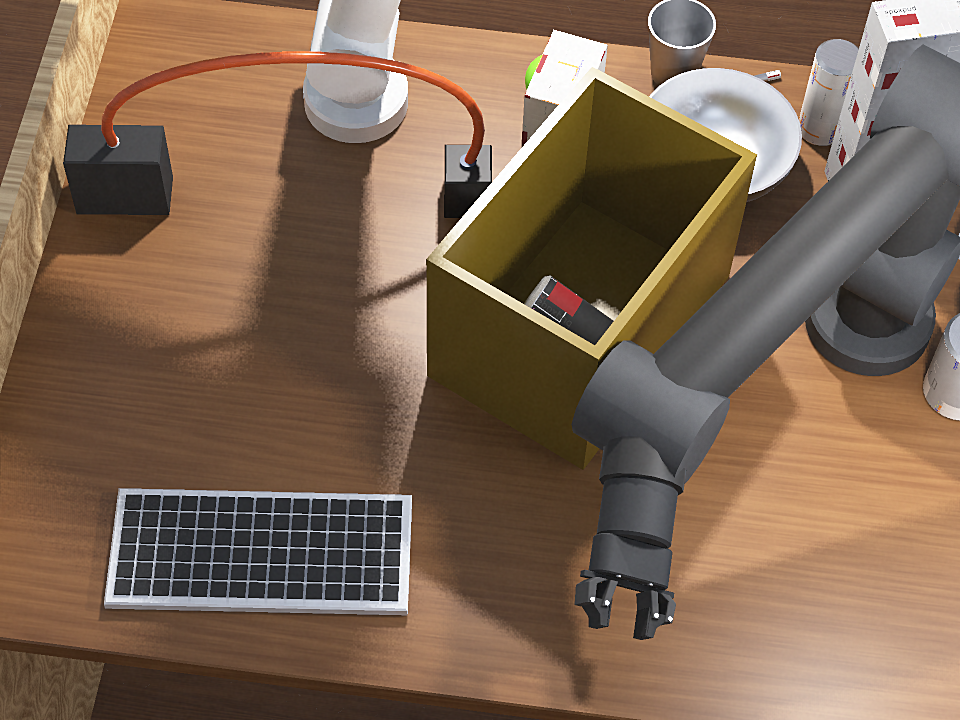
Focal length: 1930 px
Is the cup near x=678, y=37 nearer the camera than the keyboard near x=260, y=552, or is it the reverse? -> The keyboard
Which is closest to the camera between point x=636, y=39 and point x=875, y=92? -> Point x=875, y=92
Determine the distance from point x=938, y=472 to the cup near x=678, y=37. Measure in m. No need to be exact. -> 0.6 m
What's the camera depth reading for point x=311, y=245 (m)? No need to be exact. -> 2.2 m
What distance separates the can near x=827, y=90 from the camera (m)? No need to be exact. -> 2.2 m
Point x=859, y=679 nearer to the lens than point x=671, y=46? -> Yes
